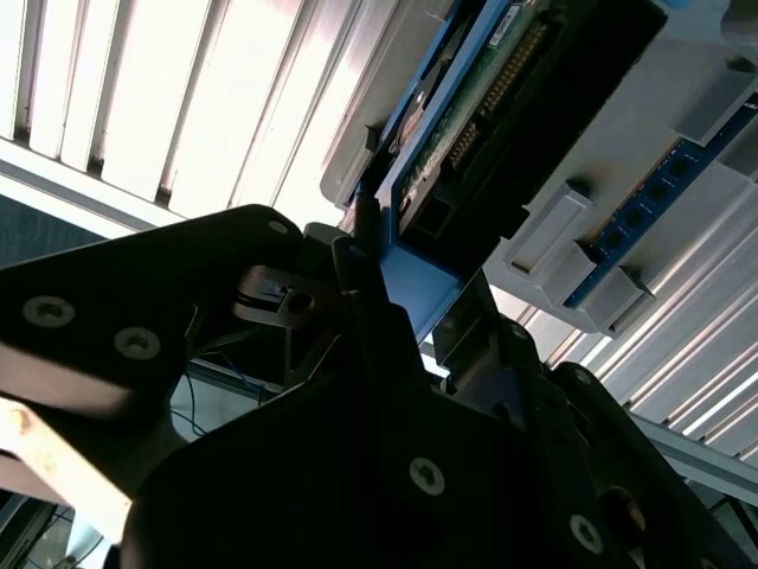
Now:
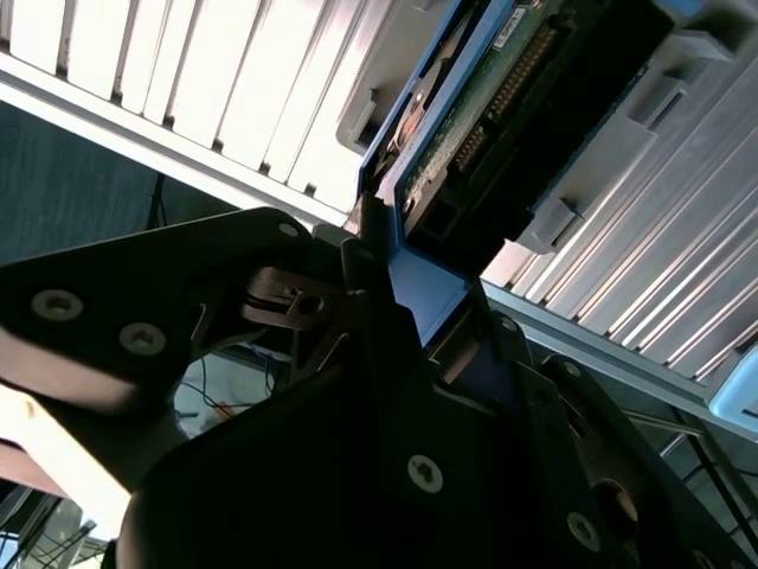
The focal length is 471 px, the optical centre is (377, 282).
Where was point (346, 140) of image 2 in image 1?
[335, 197]
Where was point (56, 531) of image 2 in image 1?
[43, 557]
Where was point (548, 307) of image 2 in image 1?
hidden
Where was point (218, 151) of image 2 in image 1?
[165, 203]
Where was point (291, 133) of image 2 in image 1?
[261, 181]
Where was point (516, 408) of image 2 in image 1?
on the gripper
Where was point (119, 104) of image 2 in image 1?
[27, 144]
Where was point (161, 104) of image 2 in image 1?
[84, 145]
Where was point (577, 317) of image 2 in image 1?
[629, 400]
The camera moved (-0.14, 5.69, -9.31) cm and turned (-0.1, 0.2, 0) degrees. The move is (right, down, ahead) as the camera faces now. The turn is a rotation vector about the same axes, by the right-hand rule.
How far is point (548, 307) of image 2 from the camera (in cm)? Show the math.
Match in image 1: hidden, so can't triangulate
Depth ≈ 44.1 cm
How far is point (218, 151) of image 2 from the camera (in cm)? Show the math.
Match in image 1: (165, 203)
Lens distortion: small
Without the rotation = (165, 203) rotated by (0.1, -0.2, 0) degrees = (163, 202)
Parallax in x = 163 - 218 = -55 px
Pixels from centre = 163 - 377 = -214 px
Depth = (focal length * move right - pixels from centre * move ahead) / parallax = (471 * (-0.14) - (-214) * (-9.31)) / (-55) = (-65.94 - 1992.34) / (-55) = -2058.28 / (-55) = 37.4 cm
